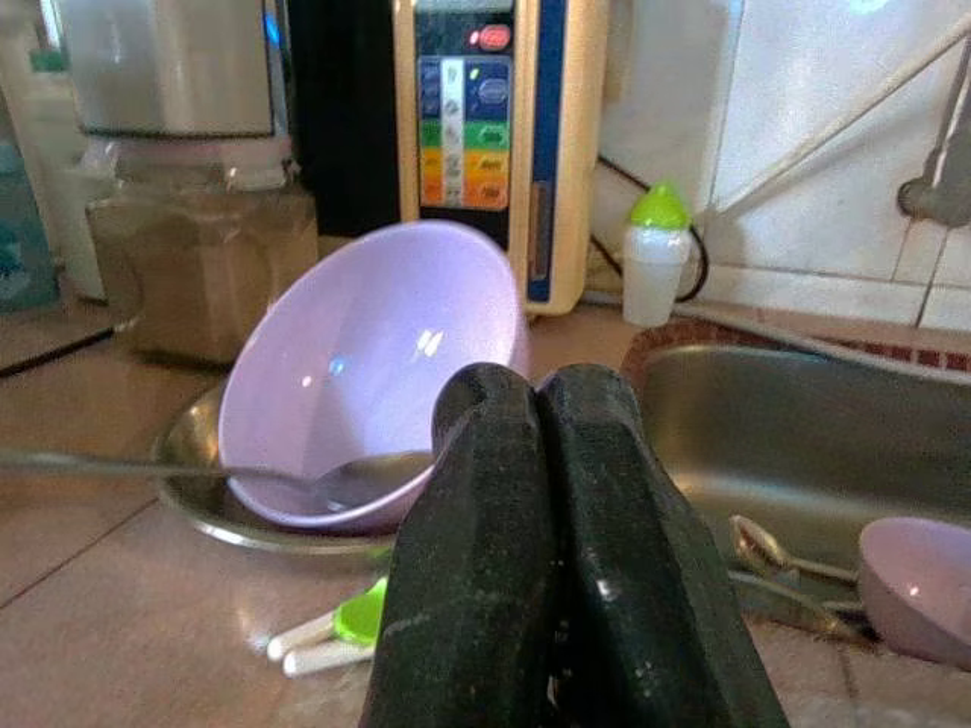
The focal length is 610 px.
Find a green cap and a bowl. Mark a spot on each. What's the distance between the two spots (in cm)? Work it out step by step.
Green cap: pixel (662, 211), depth ≈ 46.4 cm
Bowl: pixel (345, 364), depth ≈ 30.9 cm
Difference across the image ≈ 23.7 cm
Depth difference = 46.4 − 30.9 = 15.5 cm
Distance = √(difference across the image² + depth difference²) = √(23.7² + 15.5²) = 28.3 cm
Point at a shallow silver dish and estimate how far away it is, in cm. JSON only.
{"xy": [190, 440], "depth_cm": 26.7}
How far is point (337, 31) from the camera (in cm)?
42.3
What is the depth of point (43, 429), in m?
0.326
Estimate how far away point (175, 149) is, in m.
0.343
